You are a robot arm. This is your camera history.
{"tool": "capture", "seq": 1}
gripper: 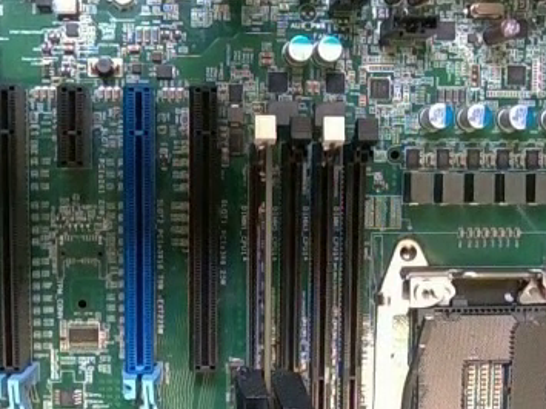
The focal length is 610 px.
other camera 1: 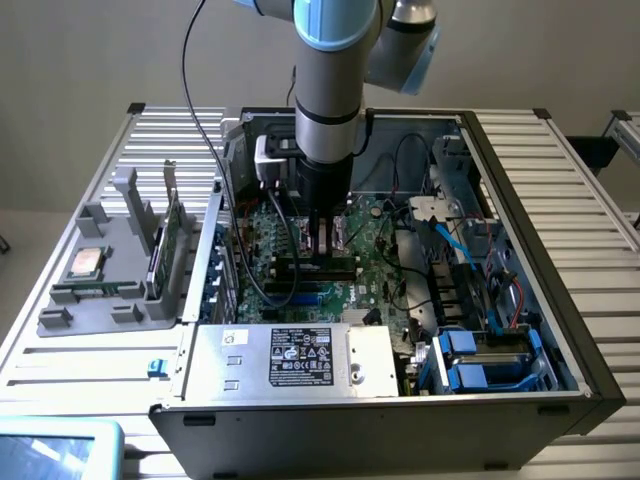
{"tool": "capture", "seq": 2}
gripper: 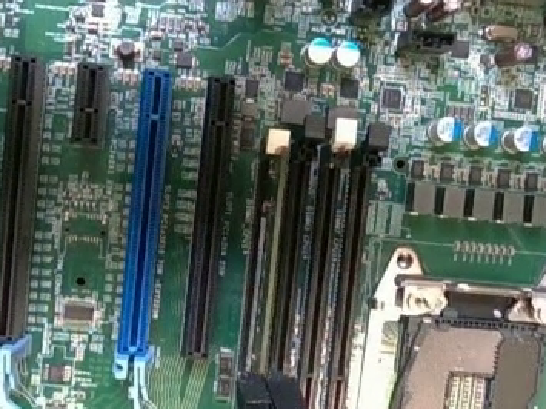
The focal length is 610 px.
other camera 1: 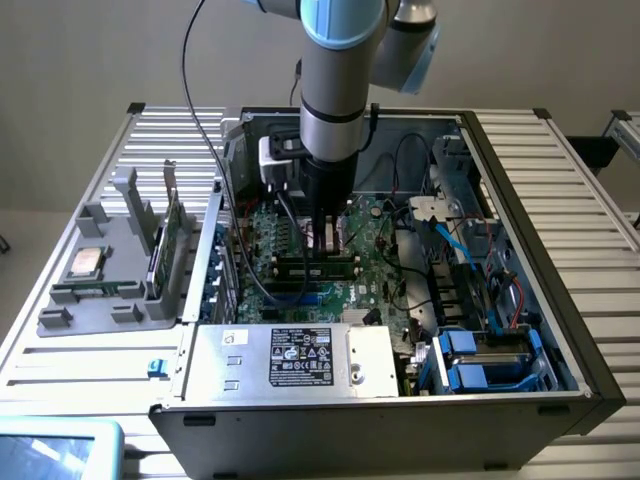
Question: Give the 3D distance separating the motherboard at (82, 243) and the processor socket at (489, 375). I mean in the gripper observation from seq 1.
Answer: 14 cm

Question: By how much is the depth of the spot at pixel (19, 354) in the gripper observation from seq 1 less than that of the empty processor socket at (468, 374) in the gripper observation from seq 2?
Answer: 3 cm

